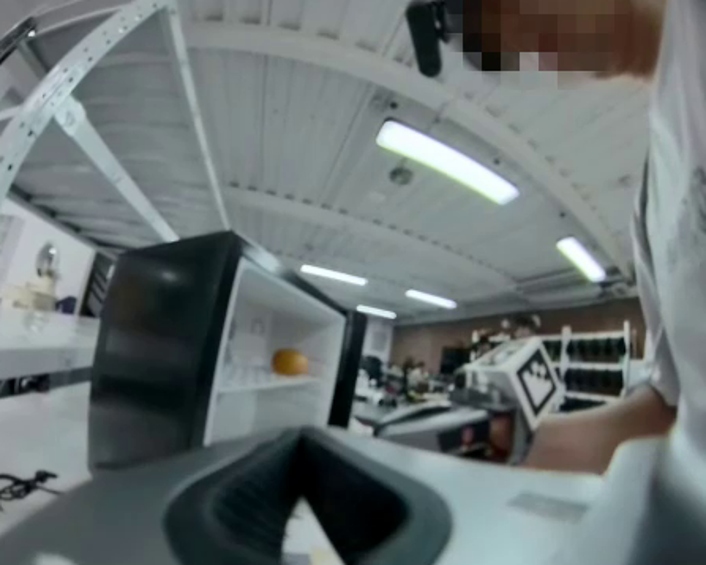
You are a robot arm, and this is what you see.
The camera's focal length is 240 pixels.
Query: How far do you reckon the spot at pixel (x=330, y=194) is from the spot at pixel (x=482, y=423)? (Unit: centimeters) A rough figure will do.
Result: About 282 cm.
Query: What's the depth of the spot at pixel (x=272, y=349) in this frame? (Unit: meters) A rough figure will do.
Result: About 0.59 m.
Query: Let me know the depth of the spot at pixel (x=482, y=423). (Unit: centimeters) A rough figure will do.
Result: About 19 cm.
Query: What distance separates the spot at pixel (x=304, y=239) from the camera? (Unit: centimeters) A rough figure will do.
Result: About 380 cm.
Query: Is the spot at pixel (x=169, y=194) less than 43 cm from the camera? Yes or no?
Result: No.
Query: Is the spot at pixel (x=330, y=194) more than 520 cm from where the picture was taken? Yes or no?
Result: No.
